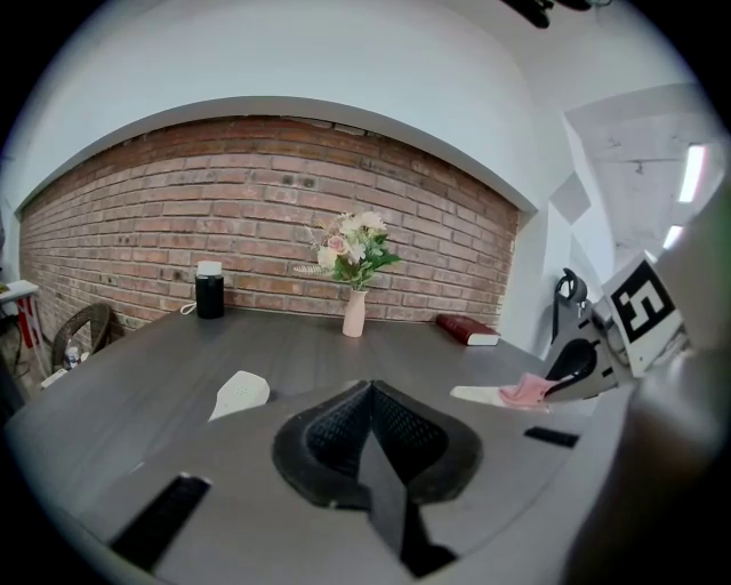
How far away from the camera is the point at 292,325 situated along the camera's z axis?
47.5 centimetres

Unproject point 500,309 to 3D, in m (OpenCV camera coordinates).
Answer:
(0.760, 0.088, 0.837)

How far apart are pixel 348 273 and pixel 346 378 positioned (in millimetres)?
220

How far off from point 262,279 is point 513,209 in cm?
125.8

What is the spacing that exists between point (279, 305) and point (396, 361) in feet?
1.393

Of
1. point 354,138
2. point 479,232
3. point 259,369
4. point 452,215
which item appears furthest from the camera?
point 479,232

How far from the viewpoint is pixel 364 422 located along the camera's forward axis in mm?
94

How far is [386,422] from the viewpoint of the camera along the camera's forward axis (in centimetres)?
8.5

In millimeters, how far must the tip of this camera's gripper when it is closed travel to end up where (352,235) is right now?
298

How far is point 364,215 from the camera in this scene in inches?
13.16

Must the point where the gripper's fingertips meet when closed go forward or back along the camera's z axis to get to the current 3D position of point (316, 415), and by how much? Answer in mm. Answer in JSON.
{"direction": "back", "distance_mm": 46}

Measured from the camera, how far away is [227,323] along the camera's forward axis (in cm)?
38.7

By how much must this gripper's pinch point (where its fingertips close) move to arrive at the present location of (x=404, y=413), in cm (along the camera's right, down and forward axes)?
(1.0, 0.5, -3.7)

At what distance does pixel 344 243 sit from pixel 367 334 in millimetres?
281

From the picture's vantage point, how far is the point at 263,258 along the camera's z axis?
509mm

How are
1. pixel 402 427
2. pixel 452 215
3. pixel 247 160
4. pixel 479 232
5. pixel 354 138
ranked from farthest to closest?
pixel 479 232 > pixel 452 215 > pixel 354 138 > pixel 247 160 > pixel 402 427

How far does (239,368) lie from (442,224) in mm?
781

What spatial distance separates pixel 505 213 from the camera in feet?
2.364

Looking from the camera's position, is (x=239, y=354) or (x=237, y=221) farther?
(x=237, y=221)

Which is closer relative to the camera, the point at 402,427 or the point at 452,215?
the point at 402,427

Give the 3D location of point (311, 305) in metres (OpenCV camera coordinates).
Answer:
(-0.195, 0.042, 0.579)

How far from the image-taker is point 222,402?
0.457 ft

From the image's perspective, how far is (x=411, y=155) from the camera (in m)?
0.552

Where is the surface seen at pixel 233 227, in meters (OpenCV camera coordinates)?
(-0.441, -0.217, 0.462)

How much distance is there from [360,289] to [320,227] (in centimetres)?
26.0

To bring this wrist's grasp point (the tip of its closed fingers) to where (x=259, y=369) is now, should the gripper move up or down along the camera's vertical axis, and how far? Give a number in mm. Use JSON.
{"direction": "down", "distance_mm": 81}
